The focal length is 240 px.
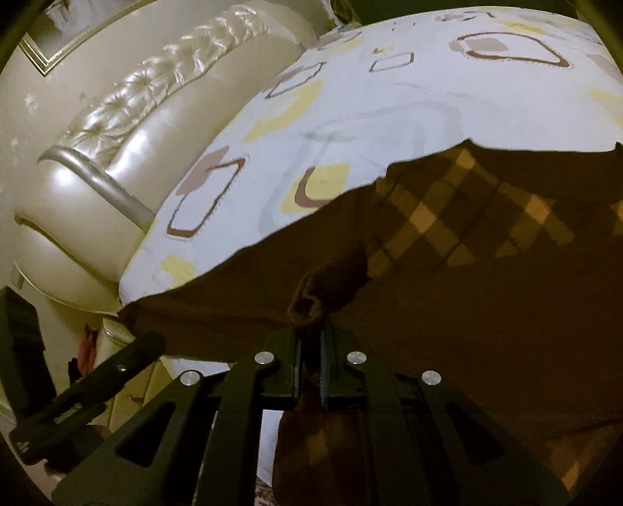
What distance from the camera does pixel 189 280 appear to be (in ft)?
1.078

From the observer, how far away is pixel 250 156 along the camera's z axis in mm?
447

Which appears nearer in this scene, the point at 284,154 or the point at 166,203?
the point at 284,154

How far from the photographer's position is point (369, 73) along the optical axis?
38.6cm

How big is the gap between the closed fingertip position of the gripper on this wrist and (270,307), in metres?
0.080

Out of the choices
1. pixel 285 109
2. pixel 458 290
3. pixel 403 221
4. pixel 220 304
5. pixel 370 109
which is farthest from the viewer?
pixel 285 109

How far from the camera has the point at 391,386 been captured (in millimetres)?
62

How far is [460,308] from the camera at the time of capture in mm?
113

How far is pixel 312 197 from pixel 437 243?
0.512 feet

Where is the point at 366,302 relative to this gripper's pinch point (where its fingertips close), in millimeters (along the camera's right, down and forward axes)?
(33, -6, 15)

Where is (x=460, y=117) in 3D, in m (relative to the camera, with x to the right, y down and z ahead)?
(0.165, -0.150, 0.197)

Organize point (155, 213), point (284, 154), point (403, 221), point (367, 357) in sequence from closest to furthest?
1. point (367, 357)
2. point (403, 221)
3. point (284, 154)
4. point (155, 213)

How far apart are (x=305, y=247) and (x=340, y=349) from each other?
13.4cm

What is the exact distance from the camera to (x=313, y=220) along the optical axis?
22.1 centimetres

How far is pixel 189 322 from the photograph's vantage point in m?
0.259

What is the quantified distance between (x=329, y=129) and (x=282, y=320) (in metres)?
0.283

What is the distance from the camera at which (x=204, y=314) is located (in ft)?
0.813

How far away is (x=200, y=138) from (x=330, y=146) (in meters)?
0.635

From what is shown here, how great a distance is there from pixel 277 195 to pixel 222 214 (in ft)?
0.406

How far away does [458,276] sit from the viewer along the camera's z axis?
12.4cm

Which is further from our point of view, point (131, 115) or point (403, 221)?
point (131, 115)

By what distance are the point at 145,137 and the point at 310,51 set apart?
0.936 metres

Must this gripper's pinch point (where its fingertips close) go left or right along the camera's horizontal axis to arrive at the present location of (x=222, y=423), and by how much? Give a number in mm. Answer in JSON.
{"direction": "left", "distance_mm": 24}

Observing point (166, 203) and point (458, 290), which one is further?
point (166, 203)

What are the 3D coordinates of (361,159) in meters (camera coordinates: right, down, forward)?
(0.056, -0.105, 0.251)

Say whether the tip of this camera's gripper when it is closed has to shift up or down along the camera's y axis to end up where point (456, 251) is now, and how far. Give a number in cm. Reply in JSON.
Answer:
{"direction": "up", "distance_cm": 3.8}

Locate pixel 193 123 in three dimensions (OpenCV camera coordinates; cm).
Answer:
(-41.8, -45.9, 68.9)
